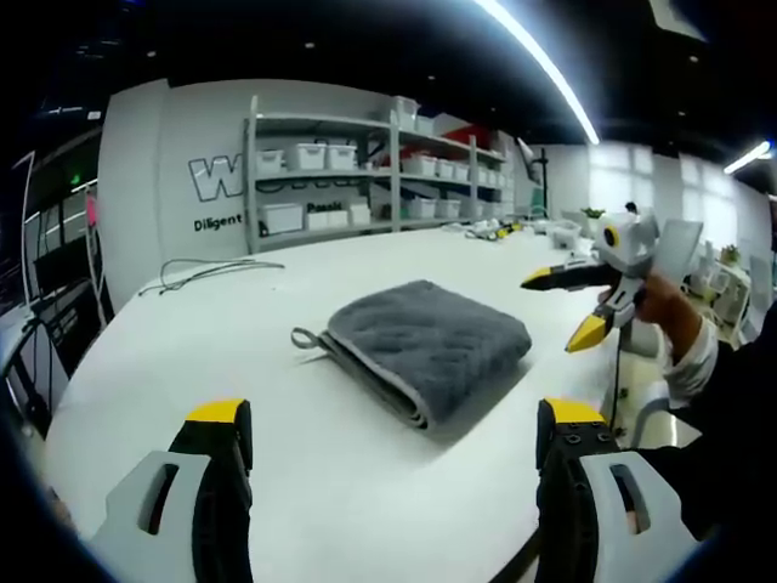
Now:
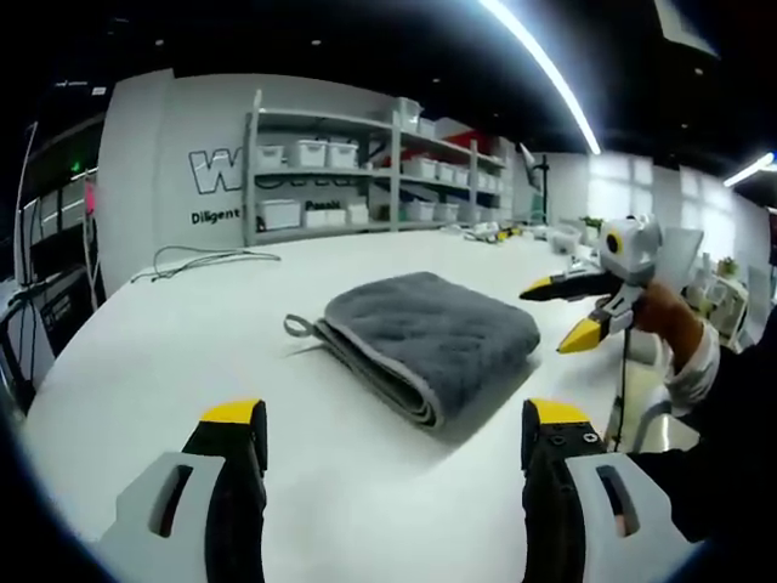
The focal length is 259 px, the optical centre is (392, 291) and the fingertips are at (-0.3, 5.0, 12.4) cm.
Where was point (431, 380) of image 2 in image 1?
[423, 389]
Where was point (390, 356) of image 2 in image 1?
[387, 368]
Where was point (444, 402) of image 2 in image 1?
[435, 409]
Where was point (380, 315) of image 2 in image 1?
[379, 328]
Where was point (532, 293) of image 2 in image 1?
[532, 282]
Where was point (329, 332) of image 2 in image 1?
[333, 344]
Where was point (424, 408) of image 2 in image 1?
[417, 414]
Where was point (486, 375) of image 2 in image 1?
[474, 383]
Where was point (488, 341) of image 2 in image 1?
[476, 352]
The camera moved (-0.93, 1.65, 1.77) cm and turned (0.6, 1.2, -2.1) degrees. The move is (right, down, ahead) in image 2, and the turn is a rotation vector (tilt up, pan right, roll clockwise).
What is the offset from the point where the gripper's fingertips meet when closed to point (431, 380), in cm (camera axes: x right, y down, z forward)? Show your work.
Same point in image 1: (423, 389)
Lens distortion: small
Corrected for the turn = (423, 389) rotated by (-0.6, -1.2, 2.1) degrees = (414, 393)
Shift in x = 414 − 431 = -17 px
Pixels from centre = 414 − 392 = 22 px
Depth = (focal length × move right − pixels from centre × move ahead) ÷ shift = (259 × (-0.93) − 22 × 1.77) ÷ (-17) = (-240.87 − 38.94) ÷ (-17) = -279.81 ÷ (-17) = 16.5 cm
Right of the camera ≈ 2.6 cm
Down from the camera ≈ 6.0 cm
From the fingertips = (right, down, depth) − fingertips = (2.6, 6.0, 16.5) − (-0.3, 5.0, 12.4) = (2.9, 1.0, 4.1) cm
Between the fingers? no
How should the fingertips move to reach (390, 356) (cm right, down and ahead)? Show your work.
Same point in image 1: (387, 368)
Lens distortion: small
Corrected for the turn = (387, 368) rotated by (-0.6, -1.2, 2.1) degrees = (379, 371)
Shift in y = 371 − 356 = 15 px
Pixels from centre = 371 − 291 = 80 px
Depth = (focal length × move down − pixels from centre × move ahead) ÷ shift = (259 × 1.65 − 80 × 1.77) ÷ 15 = (427.35 − 141.6) ÷ 15 = 285.75 ÷ 15 = 19.1 cm
Right of the camera = (x − centre x) × depth ÷ focal length = (390 − 392) × 19.1 ÷ 259 = -0.1 cm
Down from the camera = (y − centre y) × depth ÷ focal length = (356 − 291) × 19.1 ÷ 259 = 4.8 cm
From the fingertips = (right, down, depth) − fingertips = (-0.1, 4.8, 19.1) − (-0.3, 5.0, 12.4) = (0.2, -0.2, 6.7) cm
Between the fingers? no
